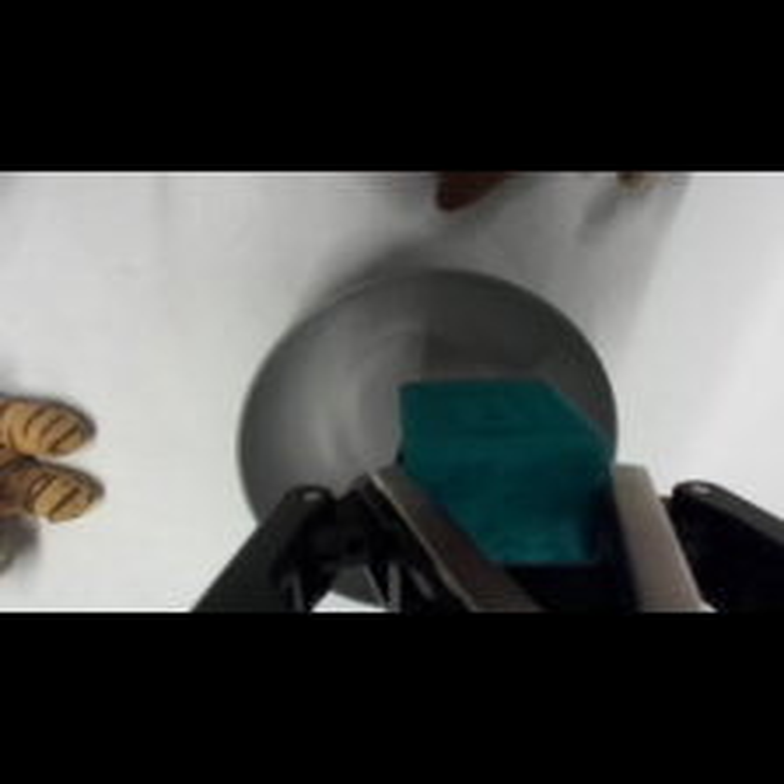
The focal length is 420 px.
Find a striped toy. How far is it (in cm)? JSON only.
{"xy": [50, 495], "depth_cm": 23.4}
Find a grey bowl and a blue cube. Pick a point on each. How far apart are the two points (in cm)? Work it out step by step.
Grey bowl: pixel (334, 376), depth ≈ 22.6 cm
Blue cube: pixel (509, 463), depth ≈ 10.9 cm
Offset across the image ≈ 6.8 cm
Depth offset = 22.6 - 10.9 = 11.7 cm
Distance = sqrt(offset across the image^2 + depth offset^2) = sqrt(6.8^2 + 11.7^2) = 13.5 cm
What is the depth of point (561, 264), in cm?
22.3
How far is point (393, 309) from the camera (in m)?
0.208
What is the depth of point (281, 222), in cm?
21.4
